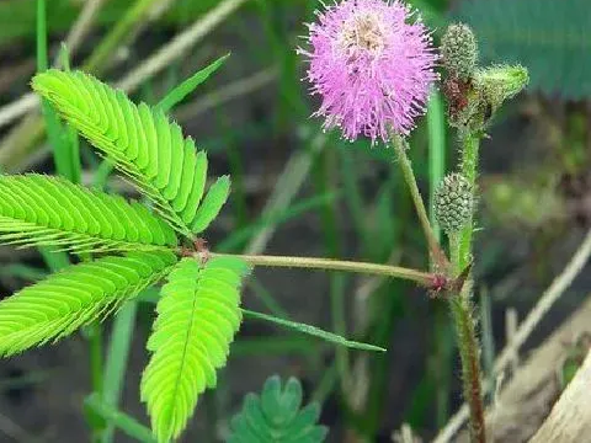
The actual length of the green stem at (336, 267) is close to 3.0 cm.
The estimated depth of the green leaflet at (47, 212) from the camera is 22.0 cm.
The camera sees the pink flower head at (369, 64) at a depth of 22.8 cm.
